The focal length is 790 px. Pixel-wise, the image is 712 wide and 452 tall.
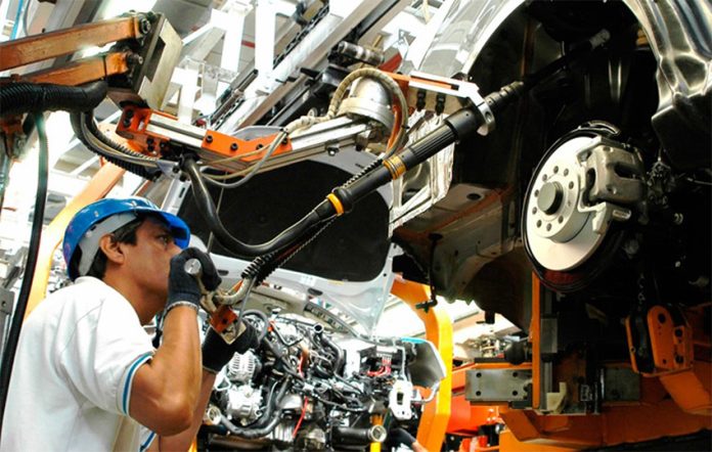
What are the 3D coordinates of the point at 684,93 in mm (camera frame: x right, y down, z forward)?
(773, -311, 1854)

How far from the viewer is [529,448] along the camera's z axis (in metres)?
3.69

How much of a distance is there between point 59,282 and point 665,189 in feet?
21.5

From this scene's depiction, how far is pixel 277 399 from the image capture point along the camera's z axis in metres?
5.57

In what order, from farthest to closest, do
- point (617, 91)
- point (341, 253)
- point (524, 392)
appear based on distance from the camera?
1. point (341, 253)
2. point (524, 392)
3. point (617, 91)

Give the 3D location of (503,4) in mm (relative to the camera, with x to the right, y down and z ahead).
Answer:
(488, -731, 2604)

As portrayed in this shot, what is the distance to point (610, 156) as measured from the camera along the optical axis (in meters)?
2.23

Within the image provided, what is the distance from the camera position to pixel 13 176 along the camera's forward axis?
19.1ft

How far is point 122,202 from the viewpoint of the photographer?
246 cm

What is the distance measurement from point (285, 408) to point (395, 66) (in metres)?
2.52

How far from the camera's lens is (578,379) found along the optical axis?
2.97 metres

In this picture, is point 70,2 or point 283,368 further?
point 283,368

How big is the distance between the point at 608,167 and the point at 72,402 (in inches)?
60.9

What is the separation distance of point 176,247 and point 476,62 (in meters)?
1.33

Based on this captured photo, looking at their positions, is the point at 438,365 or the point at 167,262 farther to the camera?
the point at 438,365

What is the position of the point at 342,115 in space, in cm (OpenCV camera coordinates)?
(-5, -37, 264)

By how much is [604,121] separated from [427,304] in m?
1.32

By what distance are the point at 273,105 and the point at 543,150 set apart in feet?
8.64

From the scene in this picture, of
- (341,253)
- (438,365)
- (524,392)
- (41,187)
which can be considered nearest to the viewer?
(41,187)

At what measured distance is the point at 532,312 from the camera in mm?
3459

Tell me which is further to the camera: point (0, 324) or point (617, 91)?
point (617, 91)

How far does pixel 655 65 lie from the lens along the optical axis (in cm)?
265

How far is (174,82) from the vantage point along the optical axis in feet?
18.2
